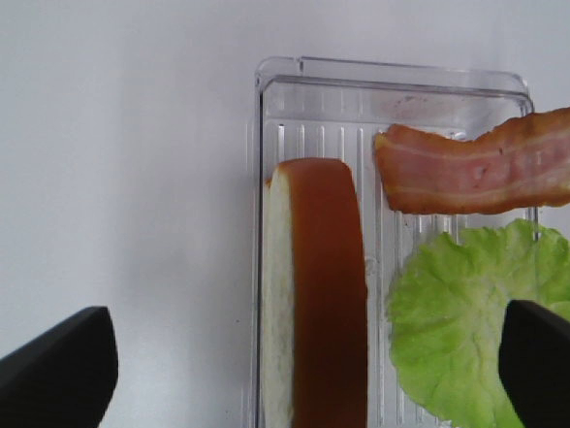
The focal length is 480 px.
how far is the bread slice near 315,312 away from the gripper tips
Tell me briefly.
Measured from the fingertips, the bread slice near 315,312 is 0.7cm away.
